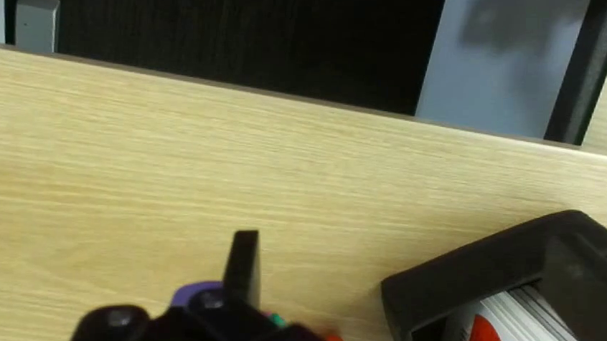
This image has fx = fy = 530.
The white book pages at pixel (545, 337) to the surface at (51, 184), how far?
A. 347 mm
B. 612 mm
A.
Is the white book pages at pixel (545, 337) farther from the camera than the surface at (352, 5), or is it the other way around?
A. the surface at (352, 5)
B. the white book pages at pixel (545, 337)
A.
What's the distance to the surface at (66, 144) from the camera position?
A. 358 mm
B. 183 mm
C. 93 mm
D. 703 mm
A.
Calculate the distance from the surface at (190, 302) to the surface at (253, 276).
21 mm
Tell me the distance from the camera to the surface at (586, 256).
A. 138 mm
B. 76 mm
A.
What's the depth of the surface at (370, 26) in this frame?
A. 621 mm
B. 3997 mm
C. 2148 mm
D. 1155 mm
D.
